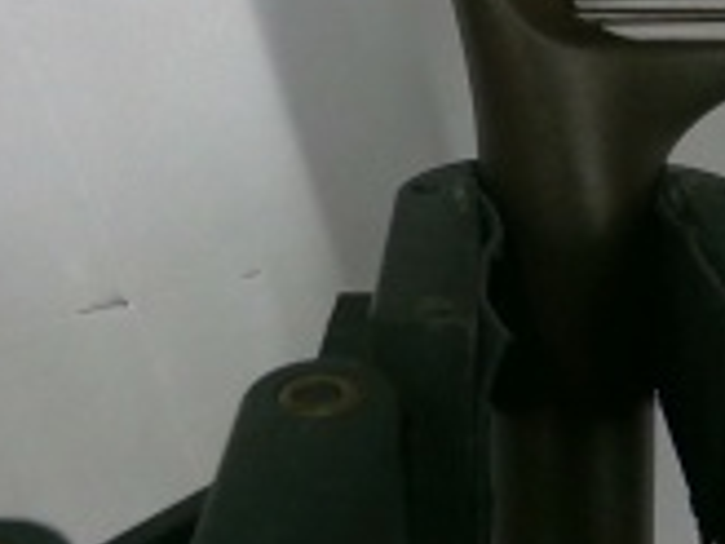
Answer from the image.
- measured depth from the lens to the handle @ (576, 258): 90 millimeters
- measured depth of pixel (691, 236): 83 millimeters
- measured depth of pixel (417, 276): 79 millimeters
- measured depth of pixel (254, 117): 132 millimeters
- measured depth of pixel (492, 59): 88 millimeters
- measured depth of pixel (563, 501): 93 millimeters
